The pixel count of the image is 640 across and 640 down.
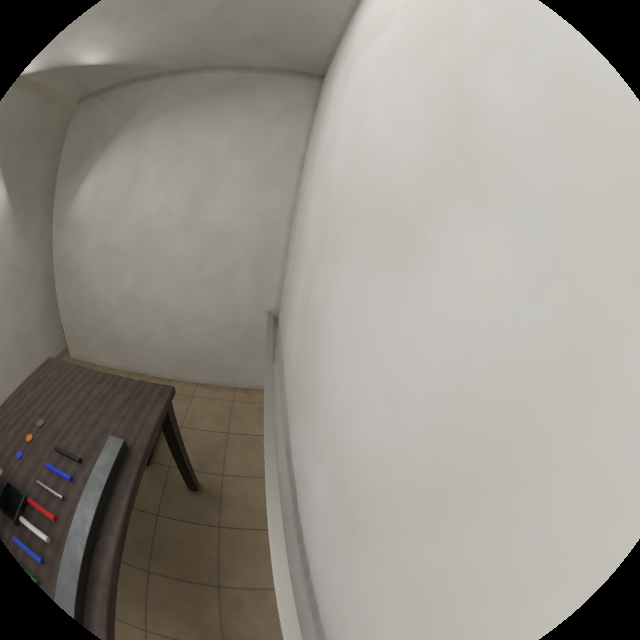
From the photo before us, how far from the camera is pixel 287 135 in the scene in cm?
125.0

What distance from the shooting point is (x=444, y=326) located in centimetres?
13.5

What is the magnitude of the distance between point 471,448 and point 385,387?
0.349 ft

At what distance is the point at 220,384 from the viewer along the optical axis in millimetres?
1908

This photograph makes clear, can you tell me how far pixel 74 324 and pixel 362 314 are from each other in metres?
2.69

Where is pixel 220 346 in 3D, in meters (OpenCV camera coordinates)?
(-0.807, 0.215, 1.770)

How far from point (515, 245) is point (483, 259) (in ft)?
0.08

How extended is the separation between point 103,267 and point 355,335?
7.006 feet

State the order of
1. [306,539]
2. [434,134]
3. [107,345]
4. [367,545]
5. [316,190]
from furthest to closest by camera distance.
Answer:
[107,345], [316,190], [306,539], [367,545], [434,134]

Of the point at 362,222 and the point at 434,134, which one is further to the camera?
the point at 362,222

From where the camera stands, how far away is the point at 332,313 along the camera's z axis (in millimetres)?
386

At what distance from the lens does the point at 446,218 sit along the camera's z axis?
135 mm

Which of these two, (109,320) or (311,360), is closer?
(311,360)

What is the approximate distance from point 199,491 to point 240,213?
70.37 inches

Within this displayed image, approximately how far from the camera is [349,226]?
33.9 cm

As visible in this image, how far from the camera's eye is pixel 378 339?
22.3cm

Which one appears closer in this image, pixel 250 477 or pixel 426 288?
pixel 426 288

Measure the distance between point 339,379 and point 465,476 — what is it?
0.23 metres

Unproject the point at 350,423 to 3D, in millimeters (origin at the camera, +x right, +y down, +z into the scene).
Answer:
(37, 126, 263)

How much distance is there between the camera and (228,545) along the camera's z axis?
2.360 feet

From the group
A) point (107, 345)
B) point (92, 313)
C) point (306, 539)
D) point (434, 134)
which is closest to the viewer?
point (434, 134)

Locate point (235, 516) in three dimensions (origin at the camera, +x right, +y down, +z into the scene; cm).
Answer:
(-46.1, 107.1, 89.6)

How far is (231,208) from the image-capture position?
1393mm
